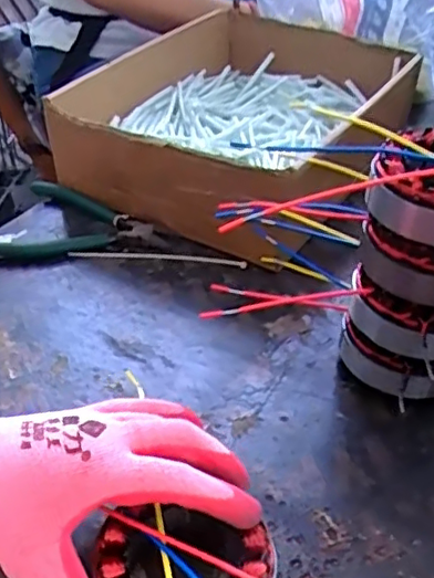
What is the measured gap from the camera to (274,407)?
1.383 feet

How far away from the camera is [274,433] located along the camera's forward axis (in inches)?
15.99

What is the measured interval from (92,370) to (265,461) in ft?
0.441

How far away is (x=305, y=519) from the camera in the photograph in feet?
1.179

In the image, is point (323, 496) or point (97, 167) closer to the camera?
point (323, 496)

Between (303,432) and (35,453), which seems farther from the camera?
(303,432)

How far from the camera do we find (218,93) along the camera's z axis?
2.435 ft

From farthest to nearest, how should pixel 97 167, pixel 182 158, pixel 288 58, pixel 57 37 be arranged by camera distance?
pixel 57 37, pixel 288 58, pixel 97 167, pixel 182 158

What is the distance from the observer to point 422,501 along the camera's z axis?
374 millimetres

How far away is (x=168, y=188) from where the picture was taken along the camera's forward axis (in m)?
0.525

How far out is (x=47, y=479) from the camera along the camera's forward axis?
27.6cm

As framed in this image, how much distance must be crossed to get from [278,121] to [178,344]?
1.020ft

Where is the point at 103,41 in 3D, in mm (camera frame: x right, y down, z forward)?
(-170, -369, 1003)

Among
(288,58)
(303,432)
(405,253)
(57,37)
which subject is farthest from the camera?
(57,37)

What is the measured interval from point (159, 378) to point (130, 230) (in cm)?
16.1

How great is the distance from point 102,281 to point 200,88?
1.017 feet

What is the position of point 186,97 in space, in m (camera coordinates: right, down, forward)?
(-0.032, -0.197, 0.690)

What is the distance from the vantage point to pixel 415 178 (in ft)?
1.130

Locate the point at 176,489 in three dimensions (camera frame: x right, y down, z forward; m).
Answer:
(-0.019, 0.092, 0.293)

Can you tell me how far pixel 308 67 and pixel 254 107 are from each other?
88 millimetres

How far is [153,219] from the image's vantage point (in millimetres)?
559

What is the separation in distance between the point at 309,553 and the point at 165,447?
107 millimetres

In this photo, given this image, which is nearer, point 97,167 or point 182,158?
point 182,158
